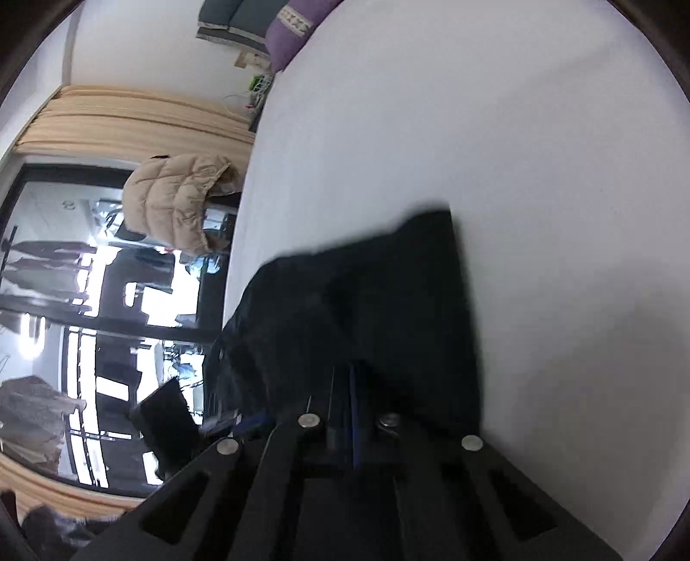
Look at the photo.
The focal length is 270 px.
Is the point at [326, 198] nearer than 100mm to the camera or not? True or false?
false
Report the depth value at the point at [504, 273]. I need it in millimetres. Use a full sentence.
The estimated depth of the point at [504, 273] from the camera is 88mm.
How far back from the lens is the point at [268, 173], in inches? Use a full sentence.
The camera is separated from the point at [268, 173] by 16.1in.
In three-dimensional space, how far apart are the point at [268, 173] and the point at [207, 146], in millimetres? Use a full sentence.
As the crow flies, the point at [268, 173] to the point at [207, 146] is 1340mm.
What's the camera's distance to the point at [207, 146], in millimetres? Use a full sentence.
Along the camera's viewing axis, the point at [207, 146] is 1274mm out.
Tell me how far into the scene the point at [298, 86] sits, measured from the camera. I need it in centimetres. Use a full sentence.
The distance between the lens and the point at [298, 86] is 41.2cm.
